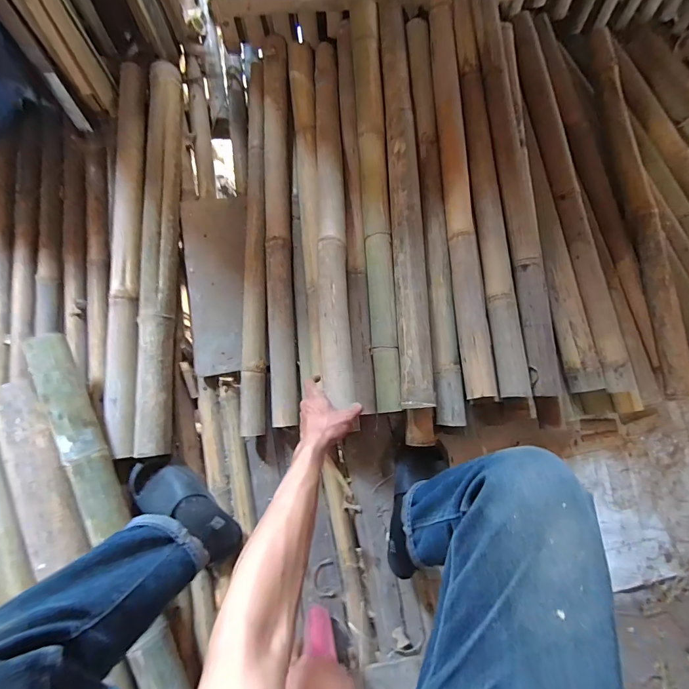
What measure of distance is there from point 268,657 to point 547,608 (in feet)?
0.822

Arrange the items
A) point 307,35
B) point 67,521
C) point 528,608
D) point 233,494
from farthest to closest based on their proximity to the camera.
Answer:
point 307,35 → point 233,494 → point 67,521 → point 528,608

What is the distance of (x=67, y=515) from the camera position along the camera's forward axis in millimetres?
749

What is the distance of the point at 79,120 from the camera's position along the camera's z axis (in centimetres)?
97.6

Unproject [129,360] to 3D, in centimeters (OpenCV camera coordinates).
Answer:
(-48.3, 3.3, 86.6)

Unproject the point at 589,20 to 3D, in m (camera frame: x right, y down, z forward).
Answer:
(0.721, -0.953, 1.031)

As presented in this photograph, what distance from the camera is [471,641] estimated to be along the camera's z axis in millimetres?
383

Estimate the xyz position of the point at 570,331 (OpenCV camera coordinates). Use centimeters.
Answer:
(51.1, -3.1, 81.7)

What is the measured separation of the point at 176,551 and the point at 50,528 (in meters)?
0.293

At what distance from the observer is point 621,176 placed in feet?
2.945

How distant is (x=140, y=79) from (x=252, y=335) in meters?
0.736

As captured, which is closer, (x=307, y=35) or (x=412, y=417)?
(x=412, y=417)

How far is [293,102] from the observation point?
0.963 meters

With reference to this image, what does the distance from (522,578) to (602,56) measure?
4.240ft

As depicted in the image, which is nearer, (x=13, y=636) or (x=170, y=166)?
(x=13, y=636)

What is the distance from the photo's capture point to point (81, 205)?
3.253ft

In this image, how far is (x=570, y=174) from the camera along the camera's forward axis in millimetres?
845

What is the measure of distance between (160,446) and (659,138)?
1.519 m

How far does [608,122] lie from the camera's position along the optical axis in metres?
0.924

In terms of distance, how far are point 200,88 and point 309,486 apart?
113.4 centimetres

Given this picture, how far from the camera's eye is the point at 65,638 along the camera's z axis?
16.94 inches

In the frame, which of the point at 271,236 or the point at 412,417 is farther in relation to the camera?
the point at 271,236

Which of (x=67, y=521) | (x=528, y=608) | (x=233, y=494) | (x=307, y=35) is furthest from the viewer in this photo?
(x=307, y=35)
